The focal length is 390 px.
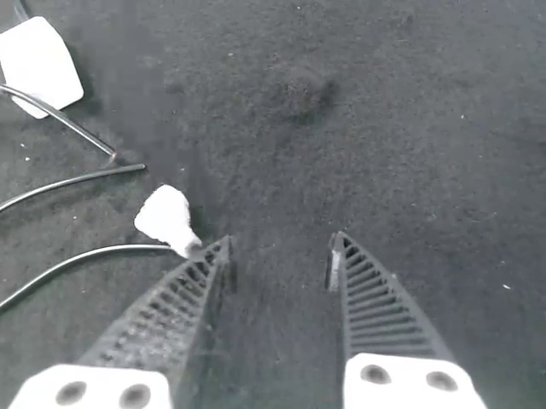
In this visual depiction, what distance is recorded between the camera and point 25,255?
0.623ft

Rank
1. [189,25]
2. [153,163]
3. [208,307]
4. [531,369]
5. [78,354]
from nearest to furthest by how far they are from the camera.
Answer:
[208,307] → [531,369] → [78,354] → [153,163] → [189,25]

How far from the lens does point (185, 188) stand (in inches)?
7.54

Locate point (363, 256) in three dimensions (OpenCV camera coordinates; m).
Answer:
(0.030, 0.018, 0.120)

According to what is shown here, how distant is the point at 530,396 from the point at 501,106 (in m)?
0.128

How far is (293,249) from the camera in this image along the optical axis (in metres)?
0.177

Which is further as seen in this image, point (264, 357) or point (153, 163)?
point (153, 163)

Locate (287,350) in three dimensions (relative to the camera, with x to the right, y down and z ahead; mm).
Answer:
(8, 65, 165)

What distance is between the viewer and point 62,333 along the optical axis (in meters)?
0.178

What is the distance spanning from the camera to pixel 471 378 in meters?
0.155

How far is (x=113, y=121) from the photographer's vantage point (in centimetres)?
20.6

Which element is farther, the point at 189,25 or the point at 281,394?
the point at 189,25

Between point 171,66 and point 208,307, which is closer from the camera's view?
point 208,307

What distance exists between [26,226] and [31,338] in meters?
0.054

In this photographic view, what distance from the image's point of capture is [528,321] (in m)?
0.159

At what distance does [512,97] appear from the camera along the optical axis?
0.188 m

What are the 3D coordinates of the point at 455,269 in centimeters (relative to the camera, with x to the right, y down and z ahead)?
(8.1, 3.1, 16.8)

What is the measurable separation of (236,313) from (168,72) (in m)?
0.132

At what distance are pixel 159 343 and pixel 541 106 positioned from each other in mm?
199

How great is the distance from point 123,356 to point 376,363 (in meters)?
0.052

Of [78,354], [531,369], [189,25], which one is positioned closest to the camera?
[531,369]

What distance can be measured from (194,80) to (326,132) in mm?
76

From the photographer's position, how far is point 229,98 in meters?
0.203
